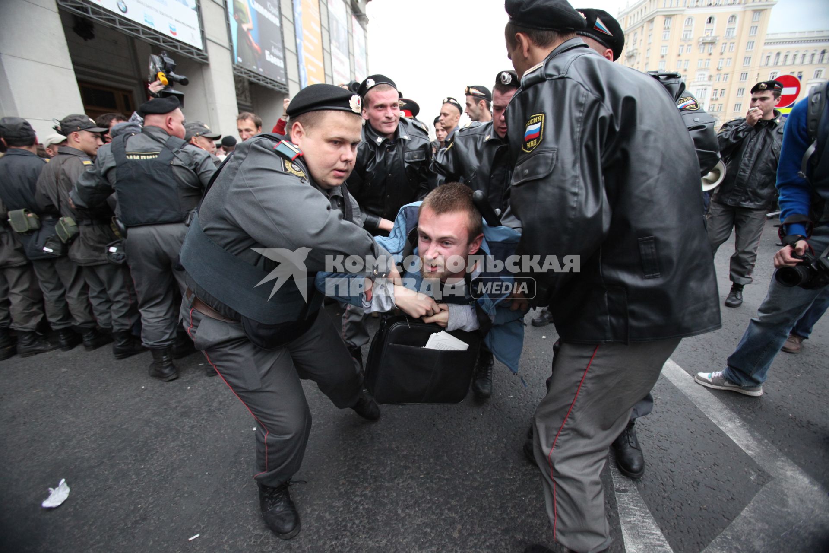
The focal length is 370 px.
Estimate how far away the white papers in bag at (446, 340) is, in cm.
170.0
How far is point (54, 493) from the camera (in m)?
1.883
